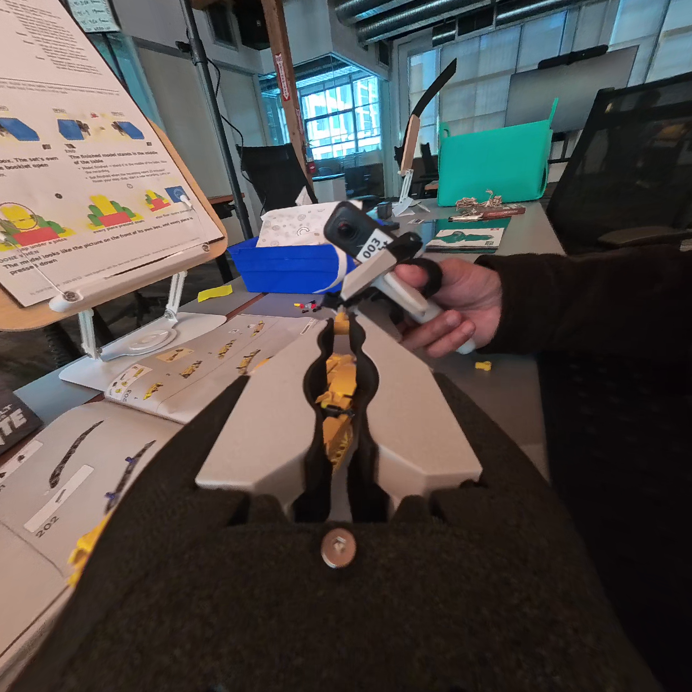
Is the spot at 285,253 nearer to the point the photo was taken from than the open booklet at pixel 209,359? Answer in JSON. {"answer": false}
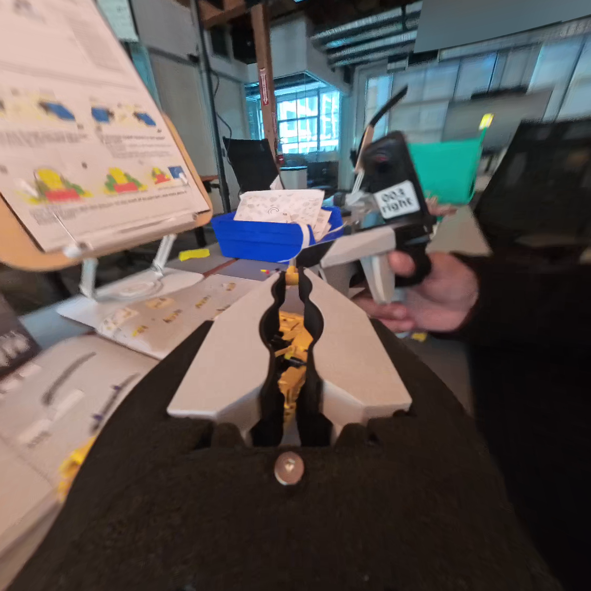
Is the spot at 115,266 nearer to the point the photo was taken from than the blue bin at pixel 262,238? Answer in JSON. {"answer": false}
